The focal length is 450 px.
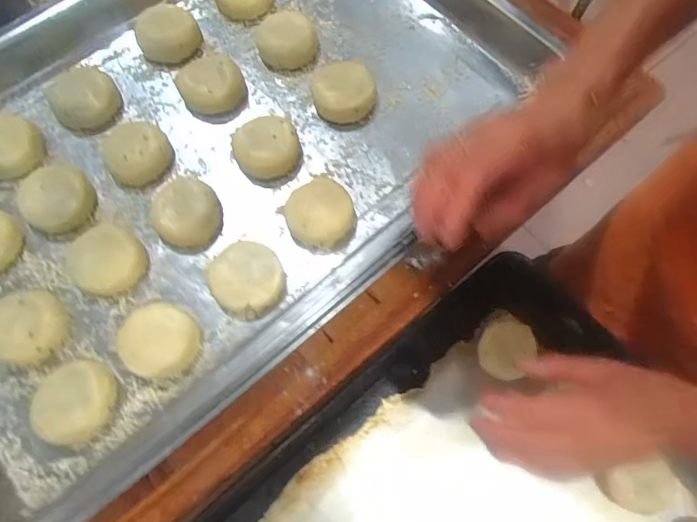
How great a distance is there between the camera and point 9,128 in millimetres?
409

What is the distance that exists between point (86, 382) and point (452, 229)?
0.293 meters

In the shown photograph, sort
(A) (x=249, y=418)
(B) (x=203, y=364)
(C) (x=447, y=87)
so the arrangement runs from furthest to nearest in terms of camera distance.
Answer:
(C) (x=447, y=87) → (A) (x=249, y=418) → (B) (x=203, y=364)

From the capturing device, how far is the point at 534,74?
438 mm

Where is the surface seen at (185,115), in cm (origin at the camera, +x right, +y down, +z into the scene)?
(-16.0, -14.3, 44.7)

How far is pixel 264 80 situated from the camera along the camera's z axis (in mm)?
463

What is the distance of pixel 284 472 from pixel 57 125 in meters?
0.395

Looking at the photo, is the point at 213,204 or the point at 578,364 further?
the point at 213,204

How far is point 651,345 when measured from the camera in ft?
1.803

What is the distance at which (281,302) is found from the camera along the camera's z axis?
1.231 feet

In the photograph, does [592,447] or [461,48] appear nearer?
[592,447]

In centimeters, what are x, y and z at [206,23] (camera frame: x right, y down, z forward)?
(-15.2, -25.4, 48.5)

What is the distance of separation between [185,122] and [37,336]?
9.05 inches

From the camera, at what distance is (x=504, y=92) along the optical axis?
442mm

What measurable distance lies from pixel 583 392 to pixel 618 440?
0.114 feet

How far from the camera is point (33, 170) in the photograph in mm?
424

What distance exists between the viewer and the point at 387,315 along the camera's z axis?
43.1 centimetres

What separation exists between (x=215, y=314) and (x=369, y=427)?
19.4cm

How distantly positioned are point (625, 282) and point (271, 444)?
1.569 ft

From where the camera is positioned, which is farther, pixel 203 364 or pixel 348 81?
pixel 348 81

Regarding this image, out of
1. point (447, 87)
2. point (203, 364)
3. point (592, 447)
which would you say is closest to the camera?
point (592, 447)

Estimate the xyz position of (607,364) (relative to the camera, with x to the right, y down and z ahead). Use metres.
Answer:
(0.181, 0.073, 0.318)

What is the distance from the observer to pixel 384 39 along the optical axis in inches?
18.80
